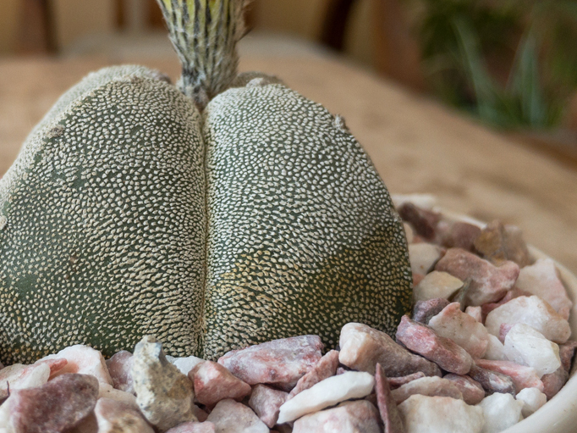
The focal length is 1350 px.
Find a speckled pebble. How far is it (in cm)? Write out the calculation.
Location: (160, 386)
Edge pixels: (140, 341), (178, 424)
Apparent span = sqrt((178 - 140)**2 + (424 - 341)**2) = 91 px
True span ~ 1.6 cm
Distance from the camera = focal length * true span / apparent span = 1350 * 1.6 / 91 = 23.7 cm
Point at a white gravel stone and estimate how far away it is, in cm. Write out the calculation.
Location: (326, 394)
Edge pixels: (277, 417), (373, 377)
Apparent span = sqrt((373 - 277)**2 + (417 - 377)**2) = 104 px
True span ~ 1.8 cm
Distance from the camera = focal length * true span / apparent span = 1350 * 1.8 / 104 = 23.4 cm
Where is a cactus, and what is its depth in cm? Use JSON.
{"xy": [188, 184], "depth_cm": 26.5}
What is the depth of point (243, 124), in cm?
27.5
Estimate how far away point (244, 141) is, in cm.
27.1
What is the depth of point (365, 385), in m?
0.24
